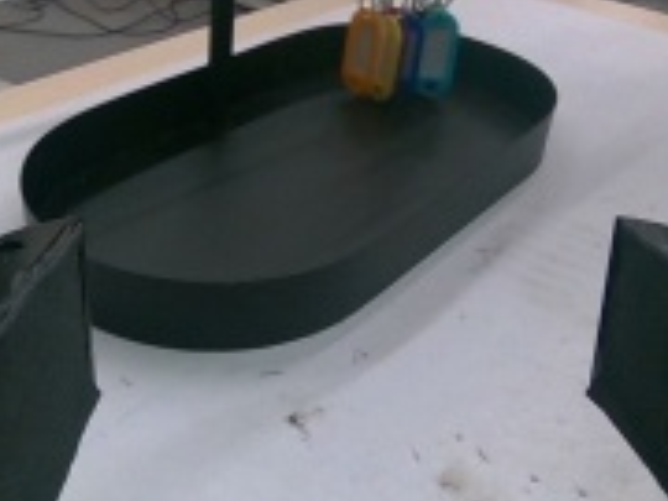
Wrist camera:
The spot at 629,495 is it farther from camera than the spot at 27,35?
[A] No
[B] Yes
[A]
The spot at 68,205 is it farther from camera than the spot at 647,150?
[A] Yes
[B] No
[B]
The spot at 450,213 is it farther from camera than the spot at 346,469?
[A] No
[B] Yes
[B]
How far back from the lens is the spot at 469,254?
[A] 18.3cm
[B] 64.4cm
[C] 34.3cm
[D] 9.8cm
[C]
